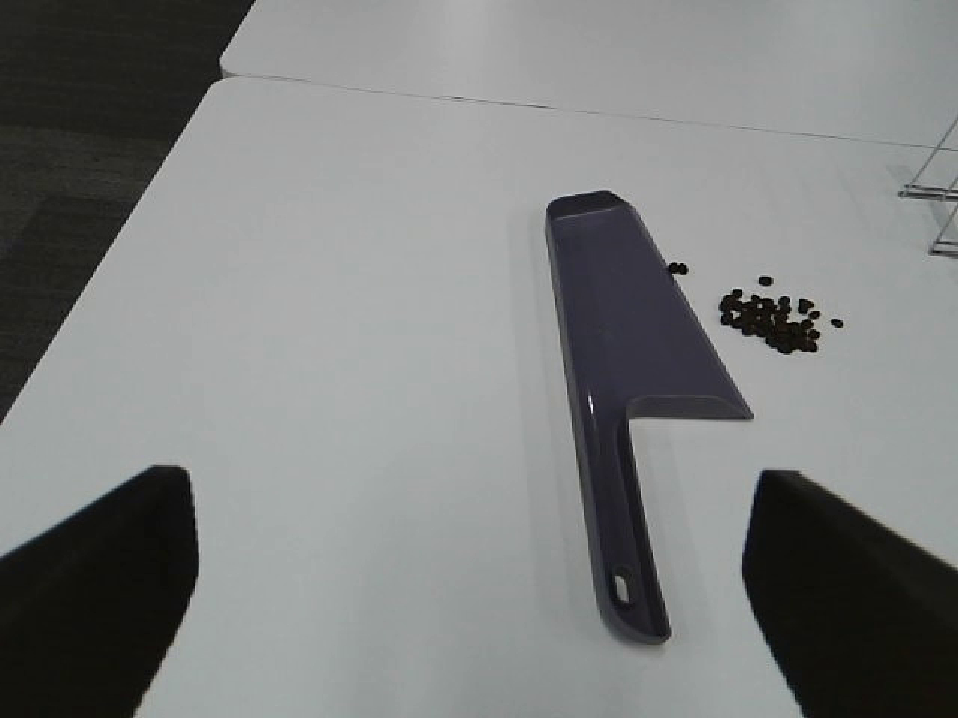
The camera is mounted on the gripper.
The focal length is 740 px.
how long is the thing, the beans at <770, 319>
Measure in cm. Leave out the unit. 6.3
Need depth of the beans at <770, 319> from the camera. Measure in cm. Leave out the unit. 48.8
